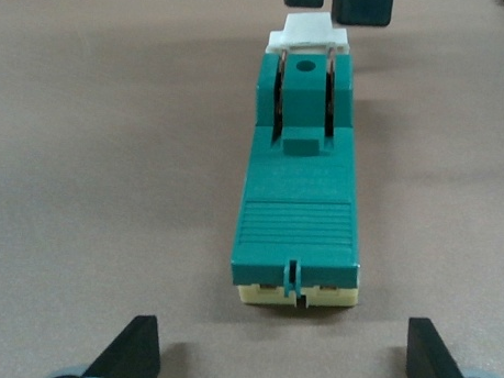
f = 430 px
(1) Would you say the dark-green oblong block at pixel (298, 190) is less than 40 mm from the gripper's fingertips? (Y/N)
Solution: N
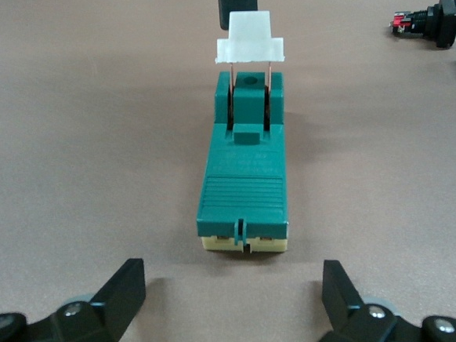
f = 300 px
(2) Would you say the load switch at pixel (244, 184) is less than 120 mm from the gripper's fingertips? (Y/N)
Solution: Y
